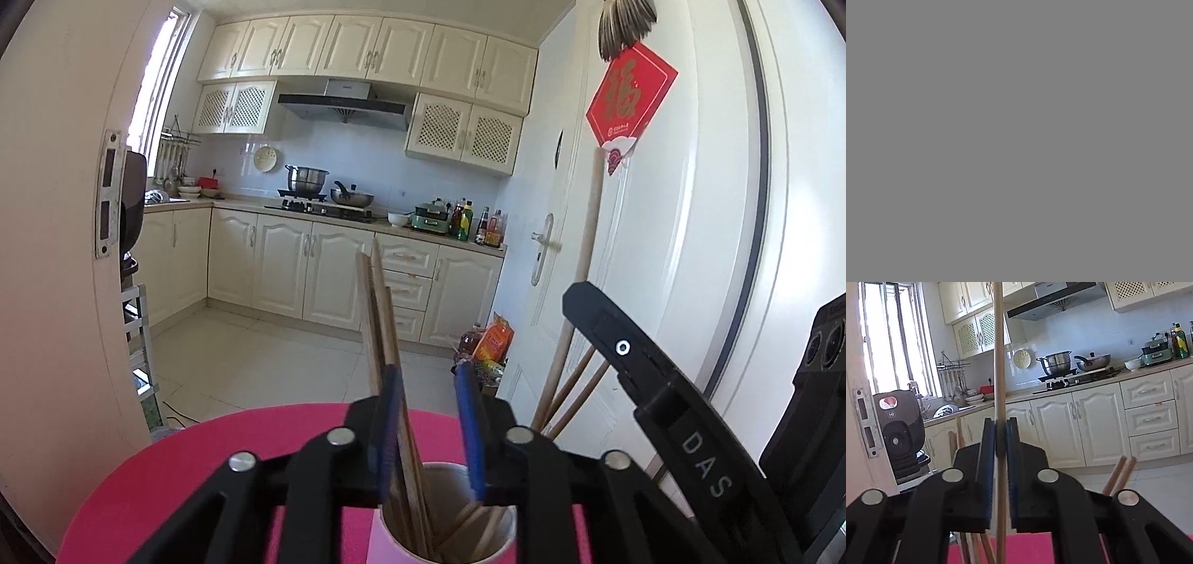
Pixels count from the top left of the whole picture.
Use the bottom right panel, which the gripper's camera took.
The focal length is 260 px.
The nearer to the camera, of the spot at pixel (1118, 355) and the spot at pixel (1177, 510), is the spot at pixel (1177, 510).
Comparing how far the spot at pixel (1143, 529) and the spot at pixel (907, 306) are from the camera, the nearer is the spot at pixel (1143, 529).
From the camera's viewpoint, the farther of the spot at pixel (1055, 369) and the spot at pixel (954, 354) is the spot at pixel (954, 354).
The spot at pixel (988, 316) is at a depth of 8.4 feet.
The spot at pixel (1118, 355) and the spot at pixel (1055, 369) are 2.0 feet apart.
